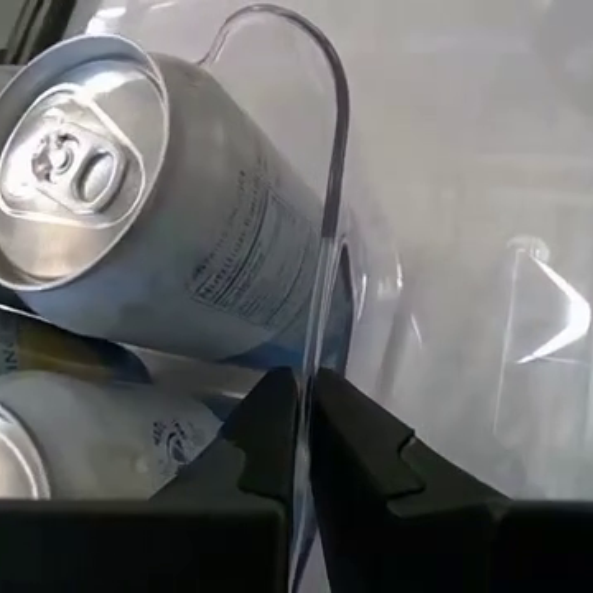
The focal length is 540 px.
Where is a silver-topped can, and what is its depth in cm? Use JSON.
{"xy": [144, 213], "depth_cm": 9.4}
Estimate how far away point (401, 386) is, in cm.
20.1
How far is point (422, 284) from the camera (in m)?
0.211
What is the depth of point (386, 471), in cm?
6.4
